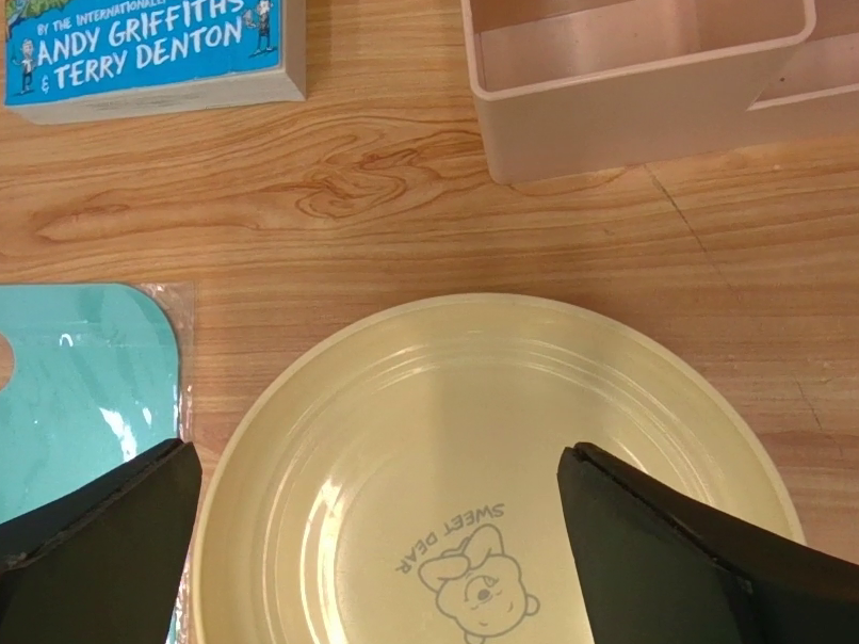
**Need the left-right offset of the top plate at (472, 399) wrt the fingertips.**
right 3.7 cm

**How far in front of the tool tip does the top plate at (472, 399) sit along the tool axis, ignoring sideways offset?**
roughly 7.6 cm

